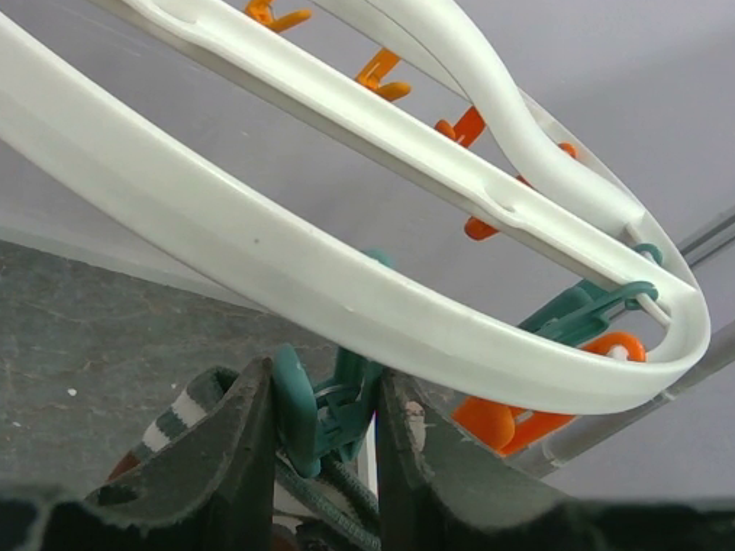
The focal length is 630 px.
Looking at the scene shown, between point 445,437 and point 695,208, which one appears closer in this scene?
point 445,437

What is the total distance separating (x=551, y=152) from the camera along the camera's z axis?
0.26 metres

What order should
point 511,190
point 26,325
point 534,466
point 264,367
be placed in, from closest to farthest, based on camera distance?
point 264,367 → point 511,190 → point 534,466 → point 26,325

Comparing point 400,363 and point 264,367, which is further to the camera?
point 264,367

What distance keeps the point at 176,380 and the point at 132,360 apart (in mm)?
47

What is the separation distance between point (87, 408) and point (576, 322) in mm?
462

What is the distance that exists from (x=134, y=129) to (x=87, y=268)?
59.9 cm

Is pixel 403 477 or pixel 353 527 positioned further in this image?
pixel 353 527

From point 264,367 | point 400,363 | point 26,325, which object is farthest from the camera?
point 26,325

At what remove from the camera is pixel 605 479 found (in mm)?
847

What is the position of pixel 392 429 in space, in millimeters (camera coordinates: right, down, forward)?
(4, 25, 102)

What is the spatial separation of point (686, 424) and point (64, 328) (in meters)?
0.73

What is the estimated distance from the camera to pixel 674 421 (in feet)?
2.63

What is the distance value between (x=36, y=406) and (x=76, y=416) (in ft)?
0.11

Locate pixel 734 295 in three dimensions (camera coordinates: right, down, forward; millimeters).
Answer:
(454, 25, 795)

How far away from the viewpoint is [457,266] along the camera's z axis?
0.80 metres

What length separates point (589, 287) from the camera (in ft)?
0.76

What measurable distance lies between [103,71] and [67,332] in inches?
9.40

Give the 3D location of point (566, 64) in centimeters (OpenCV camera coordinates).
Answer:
(18.7, -19.9, 60.6)

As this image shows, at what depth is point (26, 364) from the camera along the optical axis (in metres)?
0.53

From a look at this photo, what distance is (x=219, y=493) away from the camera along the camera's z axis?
2.76 inches

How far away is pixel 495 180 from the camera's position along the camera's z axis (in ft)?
0.62

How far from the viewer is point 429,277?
2.659 feet
